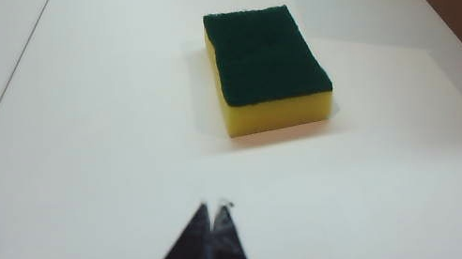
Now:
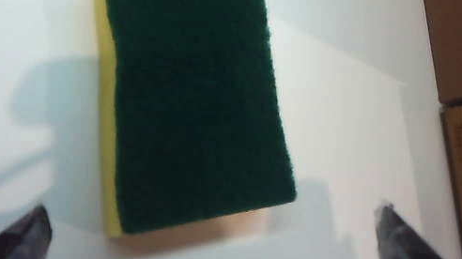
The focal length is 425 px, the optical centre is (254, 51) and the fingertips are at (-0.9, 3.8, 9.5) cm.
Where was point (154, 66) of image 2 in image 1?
[234, 48]
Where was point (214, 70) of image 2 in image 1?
[268, 45]
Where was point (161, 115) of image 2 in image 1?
[241, 64]
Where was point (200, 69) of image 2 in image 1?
[259, 46]
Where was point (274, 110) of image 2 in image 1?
[308, 53]
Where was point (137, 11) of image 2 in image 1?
[221, 31]
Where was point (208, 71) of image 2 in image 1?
[264, 46]
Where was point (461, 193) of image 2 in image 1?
out of view
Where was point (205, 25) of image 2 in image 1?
[257, 30]
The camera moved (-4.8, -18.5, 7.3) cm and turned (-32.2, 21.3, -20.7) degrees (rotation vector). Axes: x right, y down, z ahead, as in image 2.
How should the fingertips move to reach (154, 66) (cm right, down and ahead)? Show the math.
Same point in image 1: (234, 48)
Lens distortion: small
With the camera's turn undone = (234, 48) rotated by (32.2, -21.3, 20.7) degrees = (99, -278)
Shift in y = -278 - 66 = -344 px
Pixels from centre = -278 - 51 = -329 px
Depth = (focal length * move down - pixels from centre * move ahead) / shift = (425 * (-18.5) - (-329) * 7.3) / (-344) = (-7862.5 - (-2401.7)) / (-344) = -5460.8 / (-344) = 15.9 cm
Right of the camera = (x - centre x) * depth / focal length = (154 - 254) * 15.9 / 425 = -3.7 cm
Down from the camera = (y - centre y) * depth / focal length = (66 - 51) * 15.9 / 425 = 0.6 cm
Offset = (right, down, depth) - fingertips = (-3.7, 0.6, 15.9) - (-0.9, 3.8, 9.5) = (-2.8, -3.2, 6.4) cm
Is that point where the fingertips would close? no
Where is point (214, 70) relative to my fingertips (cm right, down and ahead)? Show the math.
Same point in image 1: (268, 45)
Lens distortion: small
With the camera's turn undone = (268, 45) rotated by (32.2, -21.3, 20.7) degrees = (144, -258)
Shift in y = -258 - 70 = -328 px
Pixels from centre = -258 - 51 = -309 px
Depth = (focal length * move down - pixels from centre * move ahead) / shift = (425 * (-18.5) - (-309) * 7.3) / (-328) = (-7862.5 - (-2255.7)) / (-328) = -5606.8 / (-328) = 17.1 cm
Right of the camera = (x - centre x) * depth / focal length = (214 - 254) * 17.1 / 425 = -1.6 cm
Down from the camera = (y - centre y) * depth / focal length = (70 - 51) * 17.1 / 425 = 0.8 cm
Offset = (right, down, depth) - fingertips = (-1.6, 0.8, 17.1) - (-0.9, 3.8, 9.5) = (-0.7, -3.0, 7.6) cm
Is that point where the fingertips would close? no
